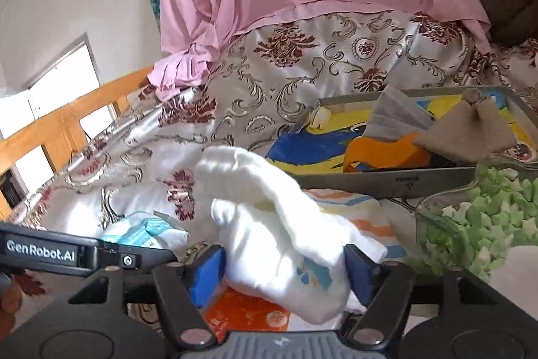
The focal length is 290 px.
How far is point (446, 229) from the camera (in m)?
0.18
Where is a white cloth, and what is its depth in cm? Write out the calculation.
Pixel: (282, 245)
Edge pixels: (233, 286), (302, 192)
Size in the image = sqrt((302 - 233)^2 + (286 - 192)^2) = 117 px
Real size: about 5.5 cm
Distance = focal length * real size / size in the image = 290 * 5.5 / 117 = 13.6 cm
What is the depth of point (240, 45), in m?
0.74
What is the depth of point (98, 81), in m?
1.31
